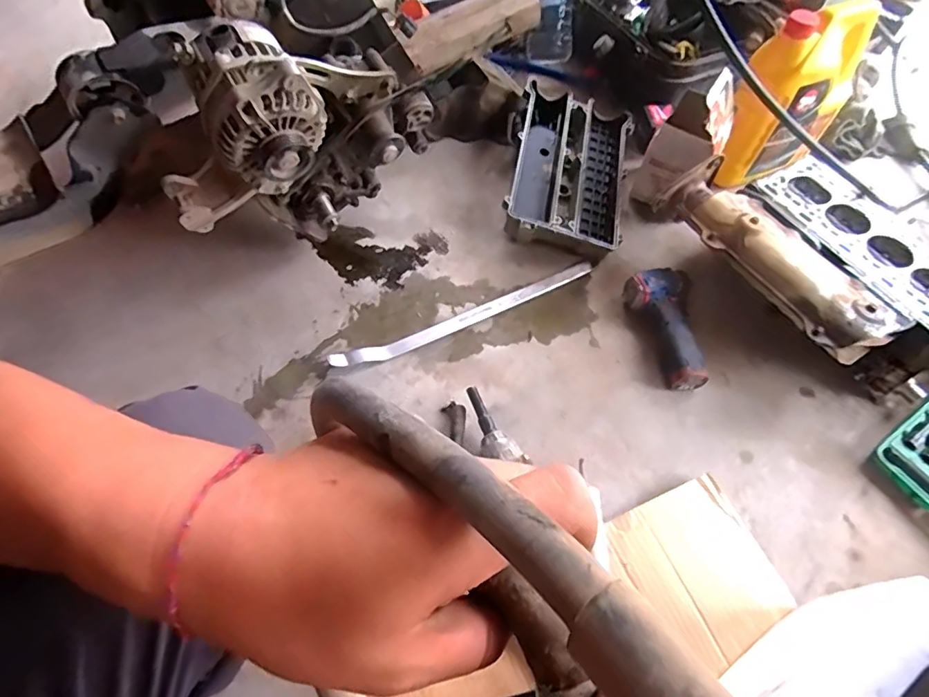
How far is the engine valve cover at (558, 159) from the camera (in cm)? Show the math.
Opposite edges: (589, 100), (558, 246)
Real size ≈ 27.8 cm
Size in pixels = √((589 - 558)² + (246 - 100)²) = 149 px
Focal length ≈ 530 px
Distance from the camera = focal length · real size / size in pixels = 530 · 27.8 / 149 = 98.9 cm
